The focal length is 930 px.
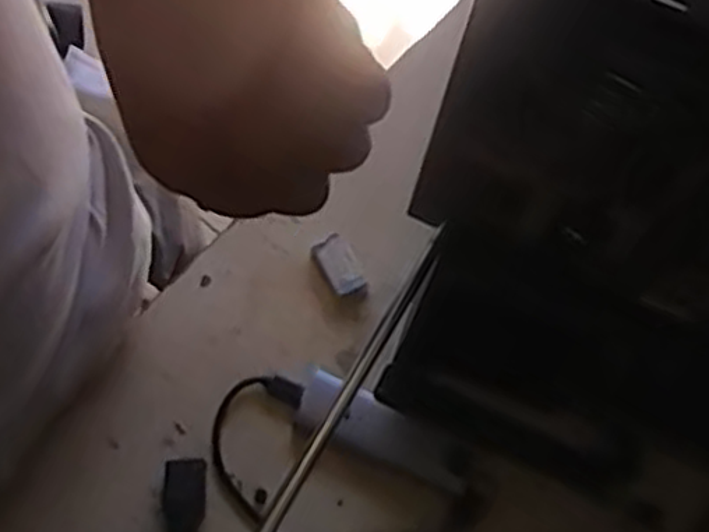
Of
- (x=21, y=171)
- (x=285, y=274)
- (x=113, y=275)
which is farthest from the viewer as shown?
(x=285, y=274)

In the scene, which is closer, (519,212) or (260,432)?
(519,212)

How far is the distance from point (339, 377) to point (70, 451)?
15.9 cm

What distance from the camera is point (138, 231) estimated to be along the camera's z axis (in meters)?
0.522

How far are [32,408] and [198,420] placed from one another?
0.305 ft

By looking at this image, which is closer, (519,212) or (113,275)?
(519,212)

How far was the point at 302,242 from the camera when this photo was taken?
0.566 meters

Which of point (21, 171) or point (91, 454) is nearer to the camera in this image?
point (21, 171)

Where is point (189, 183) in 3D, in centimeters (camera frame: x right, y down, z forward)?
(-5.3, -2.7, 29.6)

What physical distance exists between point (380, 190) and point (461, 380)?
0.407 ft

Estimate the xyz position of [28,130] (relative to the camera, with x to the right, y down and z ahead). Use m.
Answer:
(-0.118, -0.049, 0.329)

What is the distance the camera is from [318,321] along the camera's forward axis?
1.824 feet

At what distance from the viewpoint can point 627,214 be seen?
0.325 meters

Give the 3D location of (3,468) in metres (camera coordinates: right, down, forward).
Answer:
(-0.189, 0.109, 0.491)

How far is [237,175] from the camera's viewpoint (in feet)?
0.943

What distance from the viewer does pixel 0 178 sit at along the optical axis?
31.8 cm

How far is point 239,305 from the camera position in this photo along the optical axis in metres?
0.560

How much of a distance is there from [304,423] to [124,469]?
0.105 meters

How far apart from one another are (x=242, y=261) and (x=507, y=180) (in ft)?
0.856

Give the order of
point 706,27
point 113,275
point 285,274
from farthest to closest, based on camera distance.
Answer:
point 285,274 > point 113,275 > point 706,27

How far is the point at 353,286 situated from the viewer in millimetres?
559

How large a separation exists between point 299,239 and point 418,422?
13.1 cm

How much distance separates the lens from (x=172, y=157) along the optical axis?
0.288 metres
